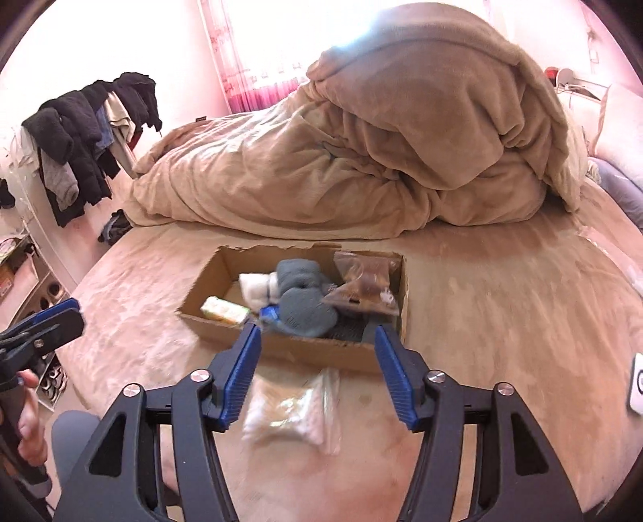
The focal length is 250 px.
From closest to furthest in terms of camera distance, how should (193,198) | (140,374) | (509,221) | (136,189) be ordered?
1. (140,374)
2. (509,221)
3. (193,198)
4. (136,189)

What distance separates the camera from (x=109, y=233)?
1.272m

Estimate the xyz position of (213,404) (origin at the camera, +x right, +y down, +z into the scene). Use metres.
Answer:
(-0.033, 0.045, 0.065)

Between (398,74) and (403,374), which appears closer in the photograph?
(403,374)

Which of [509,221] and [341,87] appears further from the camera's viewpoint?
[509,221]

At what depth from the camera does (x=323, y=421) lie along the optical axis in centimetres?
20.4

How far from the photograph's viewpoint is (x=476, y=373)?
20.3cm

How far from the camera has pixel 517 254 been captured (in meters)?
0.314

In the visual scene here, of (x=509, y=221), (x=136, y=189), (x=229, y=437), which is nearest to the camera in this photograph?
(x=229, y=437)

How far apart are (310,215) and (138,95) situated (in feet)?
6.051

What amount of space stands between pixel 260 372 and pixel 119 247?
69.1cm

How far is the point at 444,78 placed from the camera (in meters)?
0.183

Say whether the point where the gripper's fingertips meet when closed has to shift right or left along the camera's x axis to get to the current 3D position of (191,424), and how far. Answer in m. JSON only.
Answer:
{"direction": "left", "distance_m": 0.036}

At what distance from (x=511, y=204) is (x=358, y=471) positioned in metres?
0.466

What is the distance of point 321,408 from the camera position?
0.203m

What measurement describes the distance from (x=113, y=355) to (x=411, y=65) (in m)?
0.593

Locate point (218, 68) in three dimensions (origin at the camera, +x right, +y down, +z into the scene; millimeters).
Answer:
(-1183, -2335, 2104)

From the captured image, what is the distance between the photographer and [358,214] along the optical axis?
404 mm

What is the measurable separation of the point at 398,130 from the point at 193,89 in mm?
2745

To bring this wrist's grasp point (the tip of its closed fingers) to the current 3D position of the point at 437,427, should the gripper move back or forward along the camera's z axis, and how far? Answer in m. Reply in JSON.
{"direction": "back", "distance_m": 0.078}

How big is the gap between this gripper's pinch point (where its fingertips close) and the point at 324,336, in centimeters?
10.7

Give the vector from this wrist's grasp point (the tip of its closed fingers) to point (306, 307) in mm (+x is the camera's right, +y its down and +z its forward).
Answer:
(-12, 5, 101)

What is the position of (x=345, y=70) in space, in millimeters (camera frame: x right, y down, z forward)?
(35, -246, 244)

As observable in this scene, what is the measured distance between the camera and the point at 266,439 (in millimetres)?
201

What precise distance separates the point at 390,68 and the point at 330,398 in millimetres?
360

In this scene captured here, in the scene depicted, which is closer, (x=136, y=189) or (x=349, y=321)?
(x=349, y=321)

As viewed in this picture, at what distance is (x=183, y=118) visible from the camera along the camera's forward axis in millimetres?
1902
